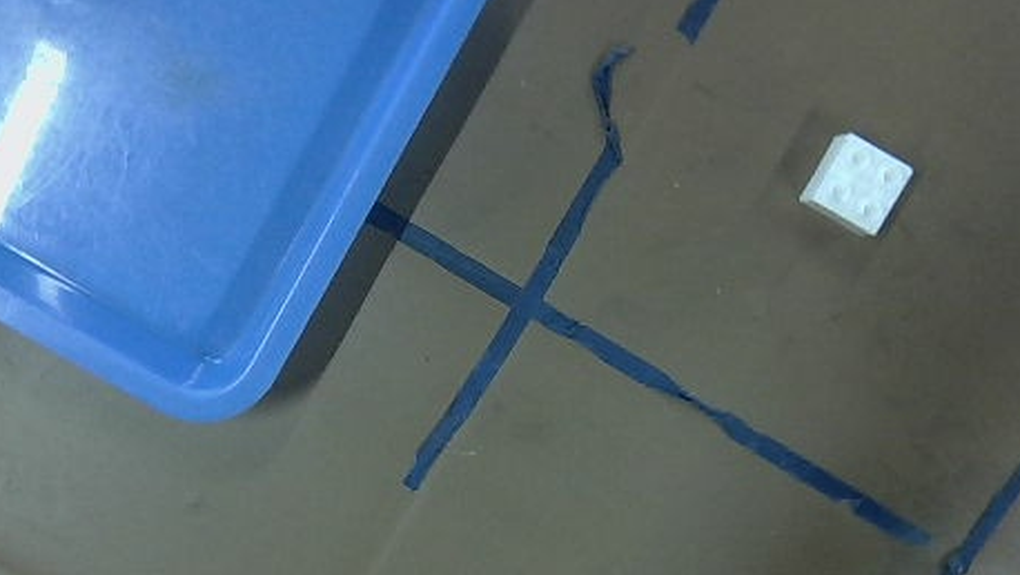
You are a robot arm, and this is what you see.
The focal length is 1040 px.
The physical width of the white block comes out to 3.6 centimeters.
